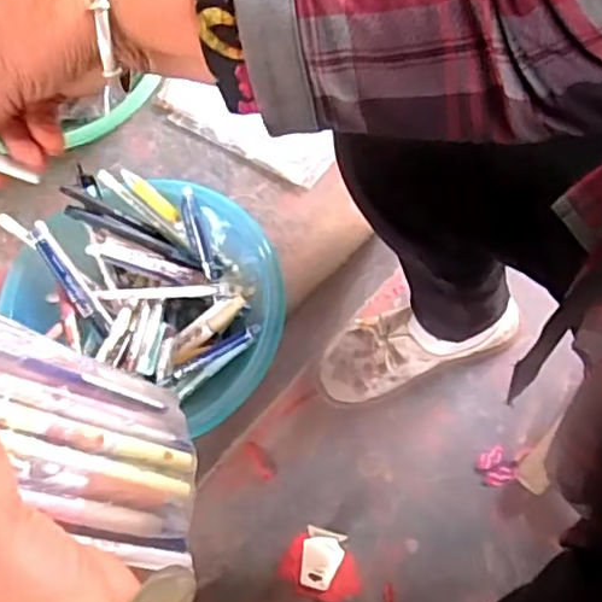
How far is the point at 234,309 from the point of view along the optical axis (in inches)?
24.32

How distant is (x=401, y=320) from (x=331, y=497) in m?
0.20

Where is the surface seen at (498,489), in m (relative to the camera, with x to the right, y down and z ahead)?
(0.216, 0.199, 0.773)

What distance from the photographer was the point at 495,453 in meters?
0.78

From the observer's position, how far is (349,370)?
78.1 centimetres

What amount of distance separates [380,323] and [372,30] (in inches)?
18.63

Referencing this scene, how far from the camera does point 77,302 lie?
616mm

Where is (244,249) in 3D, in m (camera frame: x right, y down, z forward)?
(-0.049, -0.049, 0.651)

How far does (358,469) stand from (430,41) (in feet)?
1.82

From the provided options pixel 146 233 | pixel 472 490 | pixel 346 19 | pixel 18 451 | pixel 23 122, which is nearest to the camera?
pixel 18 451

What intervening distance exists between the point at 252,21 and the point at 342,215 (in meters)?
0.36

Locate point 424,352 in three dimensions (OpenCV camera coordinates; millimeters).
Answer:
(134, 53, 760)

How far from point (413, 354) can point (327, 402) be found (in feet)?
0.37

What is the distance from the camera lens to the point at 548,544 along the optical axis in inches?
29.98

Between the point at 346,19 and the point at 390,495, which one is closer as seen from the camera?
the point at 346,19

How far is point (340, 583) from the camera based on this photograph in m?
0.75

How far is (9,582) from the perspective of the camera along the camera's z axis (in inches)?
9.45

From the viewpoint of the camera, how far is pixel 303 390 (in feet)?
2.71

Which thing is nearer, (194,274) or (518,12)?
(518,12)

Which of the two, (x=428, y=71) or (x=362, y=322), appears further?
(x=362, y=322)

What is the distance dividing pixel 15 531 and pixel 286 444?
57.1 centimetres

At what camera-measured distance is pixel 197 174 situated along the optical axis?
2.336ft

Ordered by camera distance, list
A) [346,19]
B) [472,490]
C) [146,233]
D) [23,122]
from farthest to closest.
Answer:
[472,490], [146,233], [23,122], [346,19]
